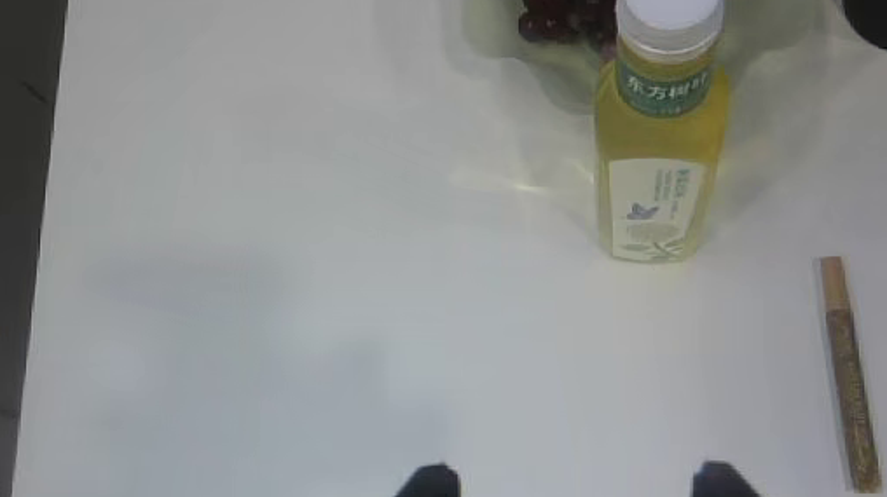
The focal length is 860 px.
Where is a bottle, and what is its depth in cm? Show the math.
Pixel: (664, 91)
Edge pixels: (596, 103), (728, 103)
Apparent span = 728 - 596 = 132 px
Physical span ≈ 5.8 cm
Distance = focal length * physical span / apparent span = 860 * 5.8 / 132 = 37.8 cm
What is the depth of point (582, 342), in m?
0.482
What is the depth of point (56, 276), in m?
0.517
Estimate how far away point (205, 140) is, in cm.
54.3
